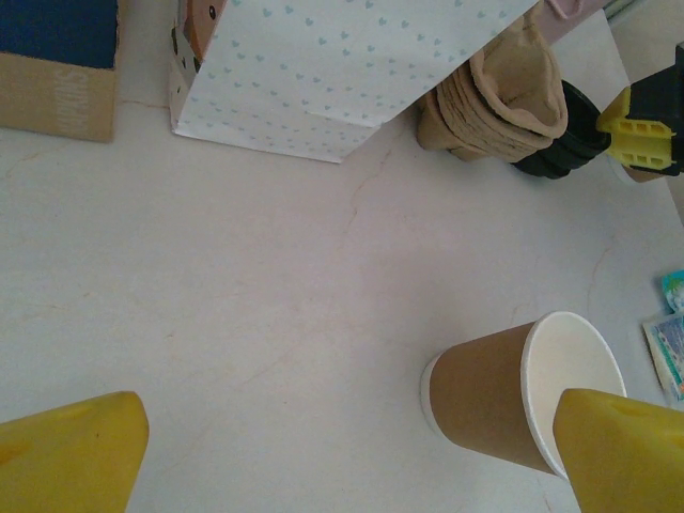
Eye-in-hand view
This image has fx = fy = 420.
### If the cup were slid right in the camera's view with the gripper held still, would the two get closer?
No

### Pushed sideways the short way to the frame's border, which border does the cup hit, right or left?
Right

